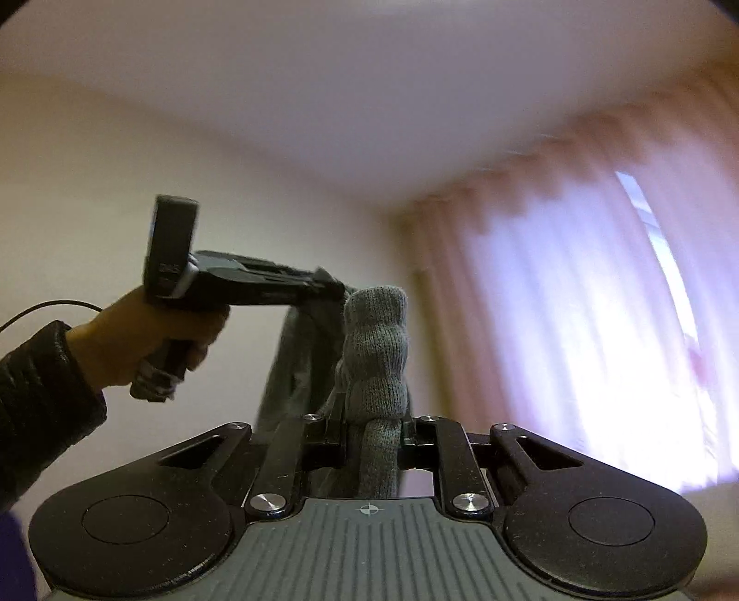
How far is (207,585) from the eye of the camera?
3.6cm

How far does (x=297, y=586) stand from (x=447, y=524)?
28mm

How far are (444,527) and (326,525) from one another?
0.021 meters

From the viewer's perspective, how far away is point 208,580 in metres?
0.037

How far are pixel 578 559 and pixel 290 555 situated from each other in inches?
1.84

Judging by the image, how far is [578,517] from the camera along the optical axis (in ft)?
0.152

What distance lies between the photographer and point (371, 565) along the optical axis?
43mm

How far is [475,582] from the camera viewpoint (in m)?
0.038

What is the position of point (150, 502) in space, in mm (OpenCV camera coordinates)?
(-40, 35, 50)

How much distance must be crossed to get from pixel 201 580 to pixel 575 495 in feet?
0.226

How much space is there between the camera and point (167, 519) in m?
0.047

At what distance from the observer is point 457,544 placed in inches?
1.83

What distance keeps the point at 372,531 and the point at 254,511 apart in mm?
22

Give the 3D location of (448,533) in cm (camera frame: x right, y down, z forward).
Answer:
(1.5, 3.6, 4.9)

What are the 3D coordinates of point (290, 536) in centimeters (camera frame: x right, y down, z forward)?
(-1.2, 3.6, 4.9)

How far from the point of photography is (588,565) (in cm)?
3.5

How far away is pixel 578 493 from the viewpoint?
0.173 feet
